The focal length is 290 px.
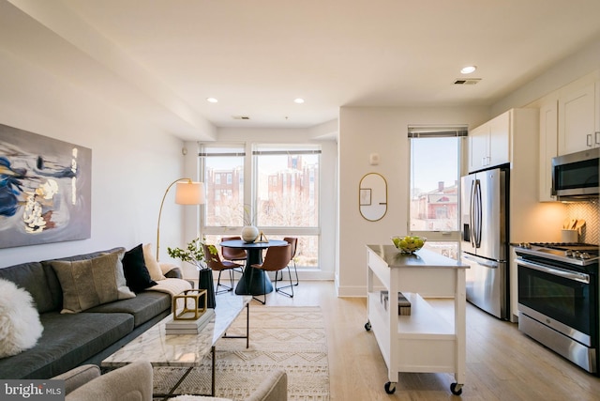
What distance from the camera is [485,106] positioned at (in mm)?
4301

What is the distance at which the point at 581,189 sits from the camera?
102 inches

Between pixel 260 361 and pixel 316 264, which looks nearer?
pixel 260 361

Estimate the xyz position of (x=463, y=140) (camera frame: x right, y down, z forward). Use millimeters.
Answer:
(2440, -895, 4391)

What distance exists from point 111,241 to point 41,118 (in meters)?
1.45

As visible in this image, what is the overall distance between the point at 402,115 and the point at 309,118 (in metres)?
1.45

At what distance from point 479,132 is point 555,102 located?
37.4 inches

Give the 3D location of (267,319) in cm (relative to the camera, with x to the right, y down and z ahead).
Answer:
(-37, 137, 339)

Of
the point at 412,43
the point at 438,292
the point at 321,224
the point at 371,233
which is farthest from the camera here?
the point at 321,224

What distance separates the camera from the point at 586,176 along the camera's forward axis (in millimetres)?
2559

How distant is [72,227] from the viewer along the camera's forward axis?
281 centimetres

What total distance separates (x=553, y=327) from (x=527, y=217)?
121 cm

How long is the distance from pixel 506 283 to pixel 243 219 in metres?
4.01

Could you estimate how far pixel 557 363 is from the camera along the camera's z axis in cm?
246

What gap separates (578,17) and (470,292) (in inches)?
123

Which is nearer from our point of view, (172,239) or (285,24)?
(285,24)

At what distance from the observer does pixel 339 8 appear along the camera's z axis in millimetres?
2162

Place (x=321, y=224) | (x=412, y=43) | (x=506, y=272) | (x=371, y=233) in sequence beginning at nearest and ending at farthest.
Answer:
(x=412, y=43), (x=506, y=272), (x=371, y=233), (x=321, y=224)

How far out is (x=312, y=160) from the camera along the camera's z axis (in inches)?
214

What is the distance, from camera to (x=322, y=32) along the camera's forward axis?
2461mm

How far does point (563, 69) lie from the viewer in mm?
2975

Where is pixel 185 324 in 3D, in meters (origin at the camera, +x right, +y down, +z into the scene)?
(-0.77, 0.82, 1.96)

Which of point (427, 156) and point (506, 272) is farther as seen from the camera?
point (427, 156)
